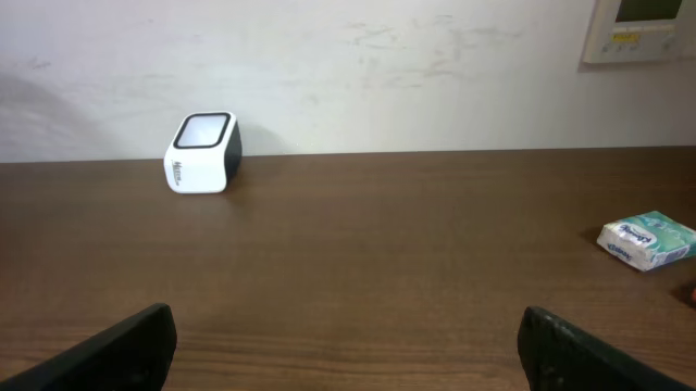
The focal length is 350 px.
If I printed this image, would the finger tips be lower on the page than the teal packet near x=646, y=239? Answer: yes
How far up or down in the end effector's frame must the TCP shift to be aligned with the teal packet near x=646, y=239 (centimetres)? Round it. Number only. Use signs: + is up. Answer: -11
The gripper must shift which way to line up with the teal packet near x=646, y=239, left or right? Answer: right
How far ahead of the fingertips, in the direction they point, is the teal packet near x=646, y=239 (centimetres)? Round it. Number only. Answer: 22
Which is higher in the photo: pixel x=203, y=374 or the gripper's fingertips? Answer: the gripper's fingertips
